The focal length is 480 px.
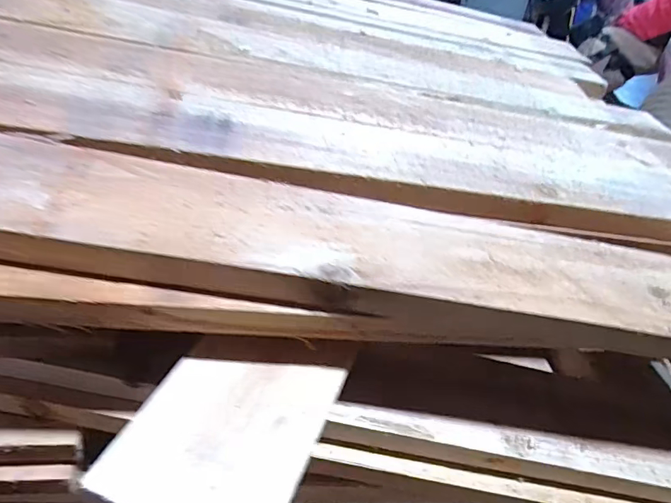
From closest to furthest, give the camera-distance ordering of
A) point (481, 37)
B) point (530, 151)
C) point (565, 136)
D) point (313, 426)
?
point (313, 426), point (530, 151), point (565, 136), point (481, 37)

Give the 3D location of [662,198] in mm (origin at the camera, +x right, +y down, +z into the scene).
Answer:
(201, -31, 298)

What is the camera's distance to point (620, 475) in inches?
8.41

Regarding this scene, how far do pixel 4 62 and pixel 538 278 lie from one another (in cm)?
27.2

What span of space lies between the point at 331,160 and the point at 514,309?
11.6 cm

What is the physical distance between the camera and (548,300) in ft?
0.632

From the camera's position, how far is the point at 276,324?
188mm

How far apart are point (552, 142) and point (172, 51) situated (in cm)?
24.8

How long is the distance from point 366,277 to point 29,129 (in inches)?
6.14

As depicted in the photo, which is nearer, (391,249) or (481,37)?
(391,249)

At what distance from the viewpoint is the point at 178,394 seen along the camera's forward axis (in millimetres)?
173

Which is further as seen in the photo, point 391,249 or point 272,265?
point 391,249

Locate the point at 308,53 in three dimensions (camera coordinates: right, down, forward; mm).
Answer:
(-19, -138, 363)

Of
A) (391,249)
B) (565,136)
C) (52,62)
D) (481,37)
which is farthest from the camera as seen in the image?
(481,37)

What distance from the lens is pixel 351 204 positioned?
8.62 inches

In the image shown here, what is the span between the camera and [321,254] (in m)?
0.187

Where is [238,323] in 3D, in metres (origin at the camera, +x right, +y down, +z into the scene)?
(-0.037, 0.028, 0.184)

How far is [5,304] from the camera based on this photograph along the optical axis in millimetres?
164

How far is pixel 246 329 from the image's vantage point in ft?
0.617

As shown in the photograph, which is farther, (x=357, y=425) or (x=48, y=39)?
(x=48, y=39)

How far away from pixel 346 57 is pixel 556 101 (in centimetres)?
17.1

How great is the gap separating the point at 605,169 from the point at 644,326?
152 mm

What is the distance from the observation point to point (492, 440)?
0.214m
